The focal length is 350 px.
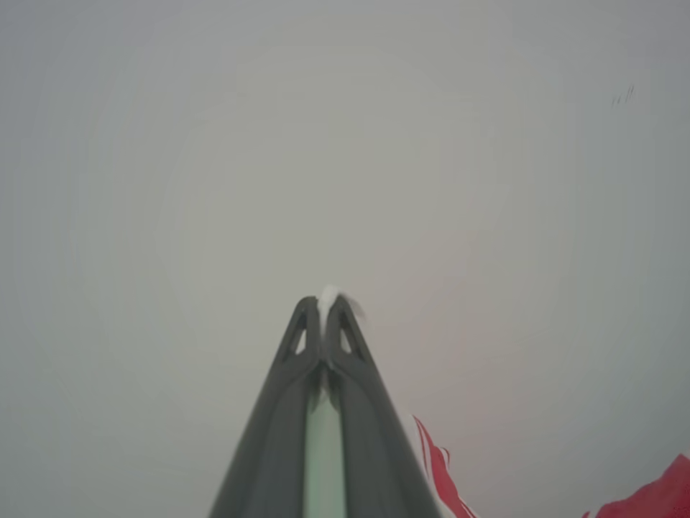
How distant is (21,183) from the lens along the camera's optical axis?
10.06 inches

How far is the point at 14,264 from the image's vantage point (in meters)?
0.257

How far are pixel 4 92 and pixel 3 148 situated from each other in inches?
1.75

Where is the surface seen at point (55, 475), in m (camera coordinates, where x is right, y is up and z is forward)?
(-0.178, -0.134, 0.203)

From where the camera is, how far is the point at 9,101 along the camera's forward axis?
0.248 metres

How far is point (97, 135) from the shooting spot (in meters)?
0.274

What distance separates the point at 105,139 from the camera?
0.277 m

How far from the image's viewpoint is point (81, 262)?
0.280m

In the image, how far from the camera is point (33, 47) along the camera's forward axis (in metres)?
0.251

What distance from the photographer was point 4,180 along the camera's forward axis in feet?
0.825

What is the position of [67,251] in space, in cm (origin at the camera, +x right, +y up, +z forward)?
(-22.9, 0.6, 27.5)

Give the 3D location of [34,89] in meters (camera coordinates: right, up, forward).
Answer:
(-0.247, 0.135, 0.254)

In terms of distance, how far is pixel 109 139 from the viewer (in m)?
0.278

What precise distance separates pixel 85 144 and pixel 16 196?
0.066 meters
